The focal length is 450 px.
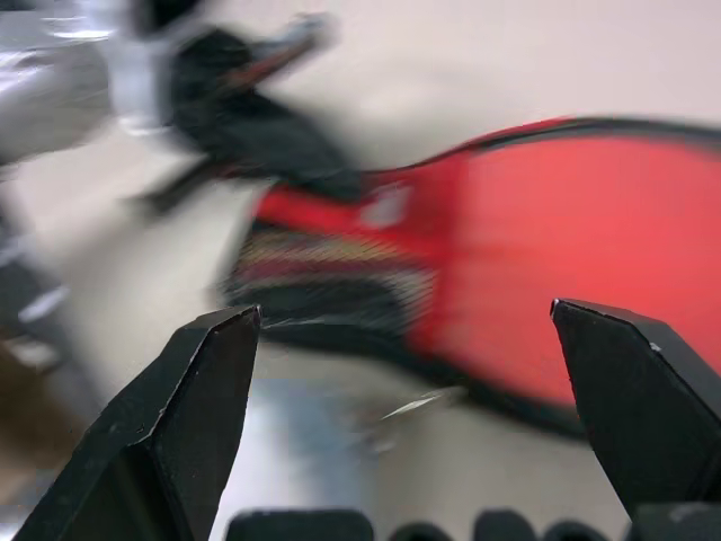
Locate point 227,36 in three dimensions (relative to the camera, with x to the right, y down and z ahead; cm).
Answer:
(-5.7, -10.5, 19.7)

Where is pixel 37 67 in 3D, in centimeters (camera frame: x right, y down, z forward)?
(-15.4, -9.9, 21.3)

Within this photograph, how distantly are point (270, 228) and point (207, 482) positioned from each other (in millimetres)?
177

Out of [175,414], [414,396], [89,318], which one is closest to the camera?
[175,414]

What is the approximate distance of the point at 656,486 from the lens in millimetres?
68

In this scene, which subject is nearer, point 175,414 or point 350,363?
point 175,414

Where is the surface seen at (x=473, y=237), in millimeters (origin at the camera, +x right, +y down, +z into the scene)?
(58, -16, 216)

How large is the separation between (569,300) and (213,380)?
3.05 inches

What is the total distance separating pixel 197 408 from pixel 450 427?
0.132 metres

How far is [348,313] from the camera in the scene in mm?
200

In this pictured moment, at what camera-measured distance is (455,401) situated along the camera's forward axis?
0.182 metres

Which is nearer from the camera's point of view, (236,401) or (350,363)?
(236,401)

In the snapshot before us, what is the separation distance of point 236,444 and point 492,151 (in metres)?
0.212

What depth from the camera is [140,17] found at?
19.7 centimetres

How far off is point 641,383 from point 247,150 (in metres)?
0.173

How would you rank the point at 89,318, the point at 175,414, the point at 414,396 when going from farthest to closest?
the point at 89,318 → the point at 414,396 → the point at 175,414

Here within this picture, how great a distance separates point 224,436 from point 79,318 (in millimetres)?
243

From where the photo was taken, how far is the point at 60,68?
0.216m

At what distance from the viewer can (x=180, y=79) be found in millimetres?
192

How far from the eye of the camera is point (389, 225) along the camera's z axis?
22.2 cm

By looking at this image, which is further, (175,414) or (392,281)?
(392,281)

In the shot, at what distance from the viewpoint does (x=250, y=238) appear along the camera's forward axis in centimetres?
23.6

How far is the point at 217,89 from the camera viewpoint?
0.193 m
